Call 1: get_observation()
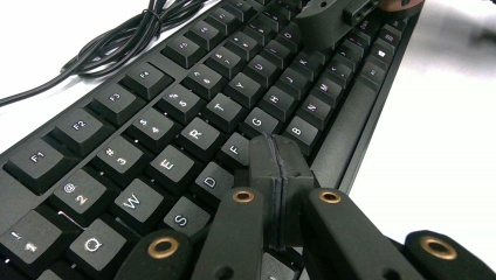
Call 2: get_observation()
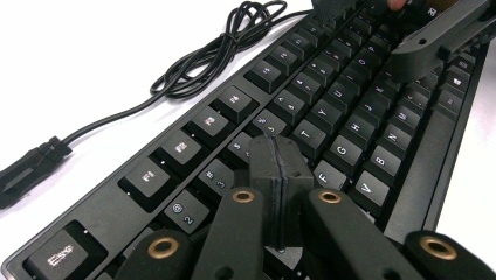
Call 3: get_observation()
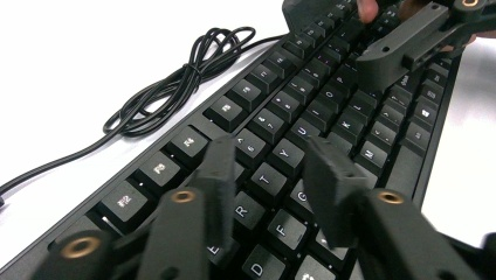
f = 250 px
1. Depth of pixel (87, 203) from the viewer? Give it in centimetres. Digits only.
10.2
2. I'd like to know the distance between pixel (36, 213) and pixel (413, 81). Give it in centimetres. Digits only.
24.5
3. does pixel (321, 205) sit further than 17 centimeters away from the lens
no
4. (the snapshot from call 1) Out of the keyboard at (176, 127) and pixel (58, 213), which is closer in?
pixel (58, 213)
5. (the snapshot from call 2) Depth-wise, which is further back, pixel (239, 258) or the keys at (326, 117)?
keys at (326, 117)
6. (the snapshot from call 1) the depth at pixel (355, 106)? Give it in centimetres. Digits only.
14.7
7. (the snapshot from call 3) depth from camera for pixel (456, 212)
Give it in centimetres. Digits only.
15.1
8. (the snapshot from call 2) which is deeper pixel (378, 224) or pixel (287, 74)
pixel (287, 74)
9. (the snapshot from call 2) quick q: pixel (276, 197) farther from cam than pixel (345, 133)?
no
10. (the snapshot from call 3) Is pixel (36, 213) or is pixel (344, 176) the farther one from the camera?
pixel (36, 213)
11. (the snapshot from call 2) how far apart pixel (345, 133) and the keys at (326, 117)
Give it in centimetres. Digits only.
1.3
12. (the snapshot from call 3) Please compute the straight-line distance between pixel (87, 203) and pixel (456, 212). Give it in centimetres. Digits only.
19.7
